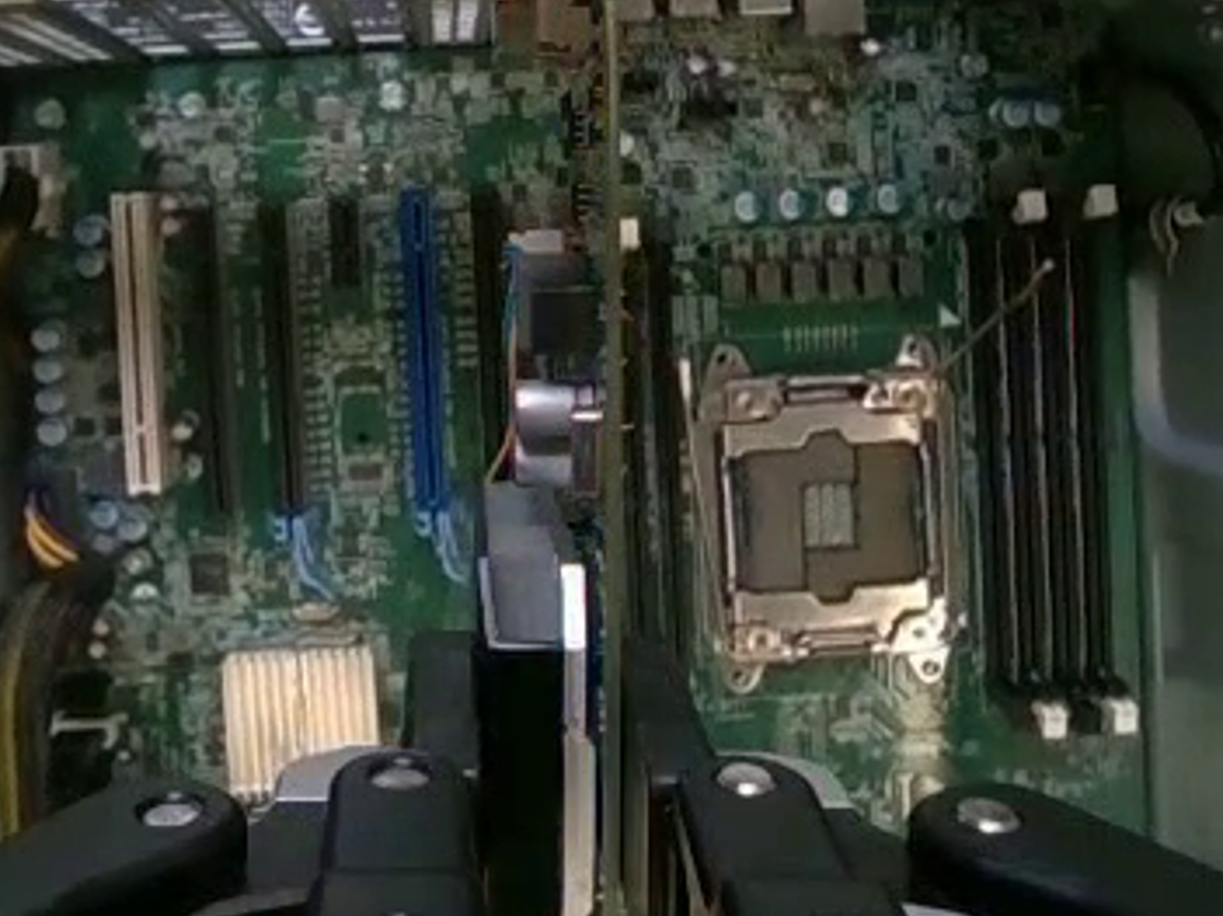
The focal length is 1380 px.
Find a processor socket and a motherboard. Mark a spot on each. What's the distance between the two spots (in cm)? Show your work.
Processor socket: pixel (827, 468), depth ~ 39.9 cm
Motherboard: pixel (872, 238), depth ~ 39.9 cm
Difference across the image ~ 6.8 cm
Depth difference = 39.9 - 39.9 = 0.0 cm
Total distance = sqrt(difference across the image**2 + depth difference**2) = sqrt(6.8**2 + 0.0**2) = 6.8 cm
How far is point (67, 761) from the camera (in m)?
0.394
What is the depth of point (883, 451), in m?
0.400
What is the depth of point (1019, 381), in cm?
40.0
